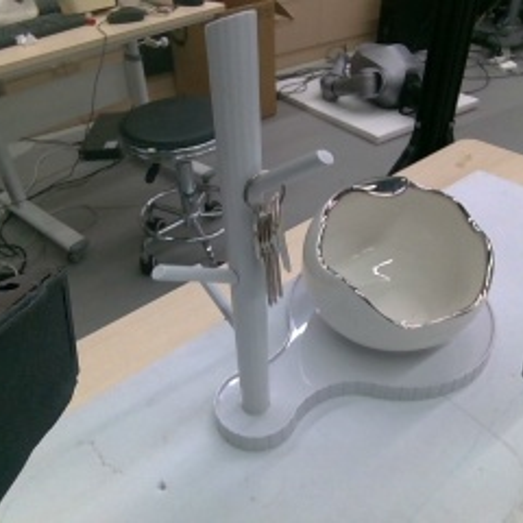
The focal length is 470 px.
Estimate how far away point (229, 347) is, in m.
0.388
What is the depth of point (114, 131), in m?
2.195
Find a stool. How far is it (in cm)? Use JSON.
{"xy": [166, 125], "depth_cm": 122.8}
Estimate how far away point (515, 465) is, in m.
0.301
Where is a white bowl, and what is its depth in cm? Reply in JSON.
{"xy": [397, 251], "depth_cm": 39.0}
